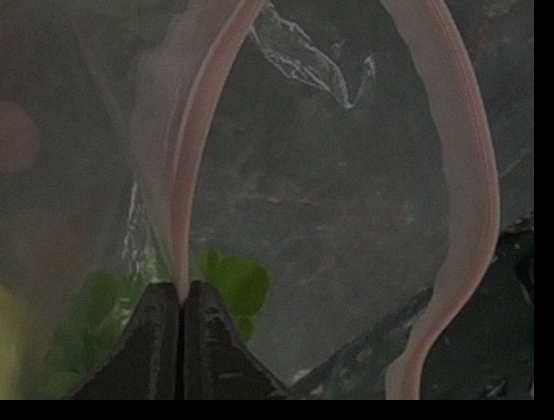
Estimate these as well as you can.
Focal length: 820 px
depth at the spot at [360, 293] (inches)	18
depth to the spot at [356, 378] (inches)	17
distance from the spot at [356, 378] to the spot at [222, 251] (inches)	4
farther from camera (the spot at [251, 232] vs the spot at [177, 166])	spot at [251, 232]
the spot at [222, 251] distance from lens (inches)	16
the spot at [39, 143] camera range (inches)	14
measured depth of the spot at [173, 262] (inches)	6
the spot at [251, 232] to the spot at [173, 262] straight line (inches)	11
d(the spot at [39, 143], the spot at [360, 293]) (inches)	8
